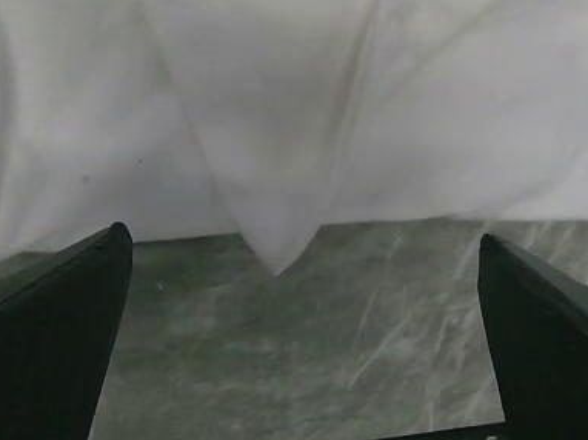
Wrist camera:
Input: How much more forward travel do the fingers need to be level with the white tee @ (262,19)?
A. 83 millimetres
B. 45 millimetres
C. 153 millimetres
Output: A. 83 millimetres
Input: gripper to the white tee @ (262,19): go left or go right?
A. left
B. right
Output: A. left
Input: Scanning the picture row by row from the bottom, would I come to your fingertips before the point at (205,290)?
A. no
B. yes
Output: A. no
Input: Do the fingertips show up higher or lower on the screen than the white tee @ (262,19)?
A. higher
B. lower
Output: B. lower
